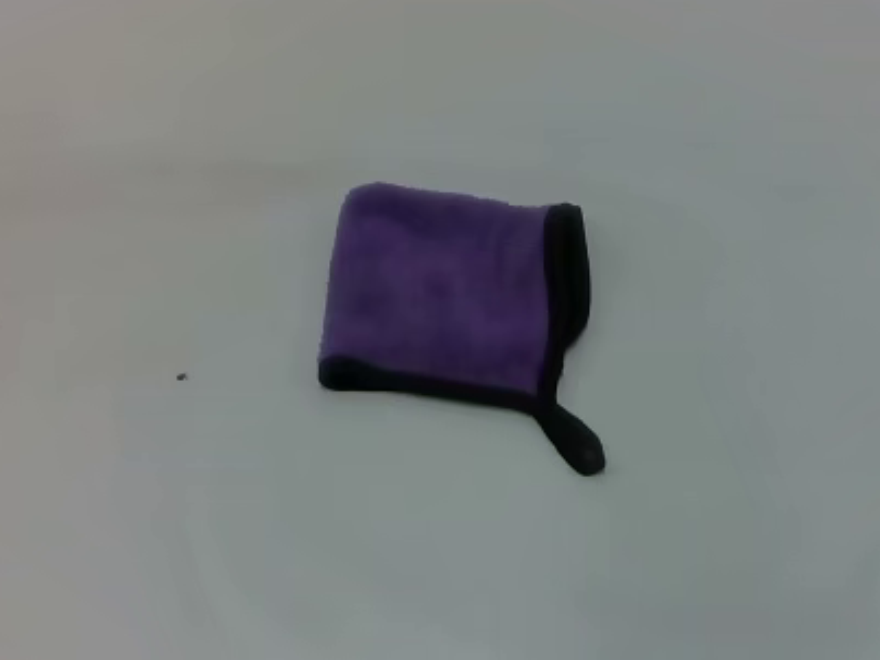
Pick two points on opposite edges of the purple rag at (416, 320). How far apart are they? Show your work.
True span ≈ 11.4 cm
Edge pixels: (327, 310), (574, 339)
Span in the image = √((574 − 327)² + (339 − 310)²) = 249 px
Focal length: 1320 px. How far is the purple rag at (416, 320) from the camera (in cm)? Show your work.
Distance from the camera = focal length × true span / span in the image = 1320 × 11.4 / 249 = 60.4 cm
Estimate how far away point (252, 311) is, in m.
0.622
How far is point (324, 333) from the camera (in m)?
0.601
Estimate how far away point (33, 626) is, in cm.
53.1
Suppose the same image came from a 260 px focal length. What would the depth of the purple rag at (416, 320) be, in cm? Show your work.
Distance from the camera = focal length × true span / span in the image = 260 × 11.4 / 249 = 11.9 cm
